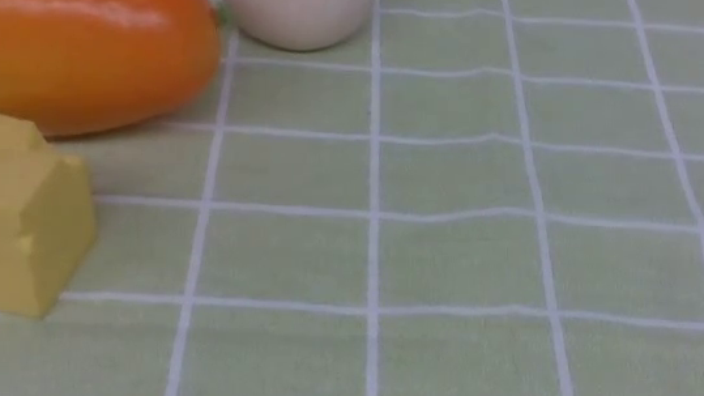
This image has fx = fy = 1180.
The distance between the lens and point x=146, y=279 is 31.5 cm.
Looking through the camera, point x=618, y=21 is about 43.3 cm away.
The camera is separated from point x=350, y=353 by 29.7 cm.
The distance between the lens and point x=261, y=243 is 32.9 cm.
